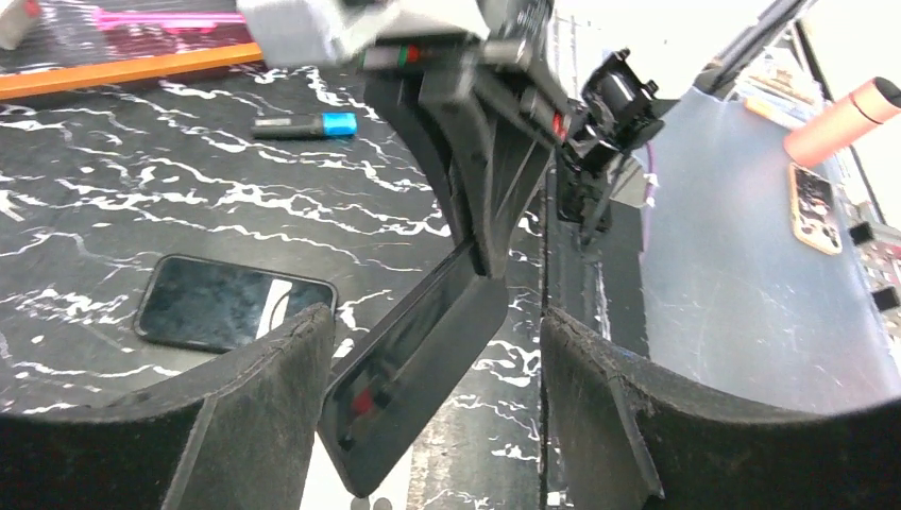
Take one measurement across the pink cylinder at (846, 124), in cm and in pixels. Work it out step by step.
True size ≈ 6.2 cm
Endpoints: (832, 104), (856, 139)
Size in pixels = √((856 - 832)² + (139 - 104)²) = 42 px
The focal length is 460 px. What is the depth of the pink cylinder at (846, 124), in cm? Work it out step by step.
Distance from the camera = focal length · true size / size in pixels = 460 · 6.2 / 42 = 67.9 cm
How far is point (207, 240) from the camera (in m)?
0.409
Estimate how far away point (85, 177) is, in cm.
40.2
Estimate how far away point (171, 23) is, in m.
0.467
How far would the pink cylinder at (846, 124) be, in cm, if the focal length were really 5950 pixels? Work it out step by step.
Distance from the camera = focal length · true size / size in pixels = 5950 · 6.2 / 42 = 878.3 cm
